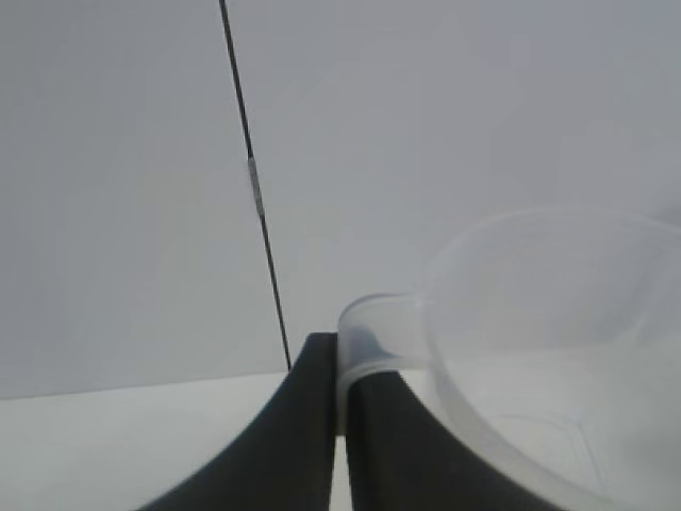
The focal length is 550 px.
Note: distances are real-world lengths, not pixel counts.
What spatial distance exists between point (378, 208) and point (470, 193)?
66 millimetres

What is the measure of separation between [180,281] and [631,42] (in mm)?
345

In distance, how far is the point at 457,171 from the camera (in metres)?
0.380

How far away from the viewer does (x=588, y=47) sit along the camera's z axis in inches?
13.43

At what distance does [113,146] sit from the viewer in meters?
0.358

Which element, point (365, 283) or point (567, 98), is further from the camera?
point (365, 283)

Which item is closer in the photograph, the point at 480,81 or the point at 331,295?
the point at 480,81

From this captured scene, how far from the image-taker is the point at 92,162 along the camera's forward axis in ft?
1.190

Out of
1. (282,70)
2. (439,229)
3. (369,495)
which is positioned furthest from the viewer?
(439,229)

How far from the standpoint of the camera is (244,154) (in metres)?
0.364

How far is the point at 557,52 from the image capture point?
34.1 cm

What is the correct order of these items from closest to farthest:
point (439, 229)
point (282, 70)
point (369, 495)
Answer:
point (369, 495)
point (282, 70)
point (439, 229)

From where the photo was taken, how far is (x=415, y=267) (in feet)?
1.380

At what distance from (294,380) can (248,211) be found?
0.983 feet

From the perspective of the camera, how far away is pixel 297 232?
0.397m

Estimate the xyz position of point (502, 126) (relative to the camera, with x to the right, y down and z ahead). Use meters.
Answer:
(0.103, -0.076, 0.365)

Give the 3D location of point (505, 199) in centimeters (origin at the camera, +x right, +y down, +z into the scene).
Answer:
(11.3, -3.0, 39.4)

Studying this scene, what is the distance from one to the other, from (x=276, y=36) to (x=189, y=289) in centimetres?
19.8

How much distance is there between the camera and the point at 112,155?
1.186 ft

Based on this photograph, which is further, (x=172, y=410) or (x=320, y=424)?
(x=172, y=410)

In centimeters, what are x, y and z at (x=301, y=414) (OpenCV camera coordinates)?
(-0.7, 2.7, 8.5)

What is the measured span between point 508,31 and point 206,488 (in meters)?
0.329

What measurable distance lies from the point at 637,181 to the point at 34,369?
488 mm
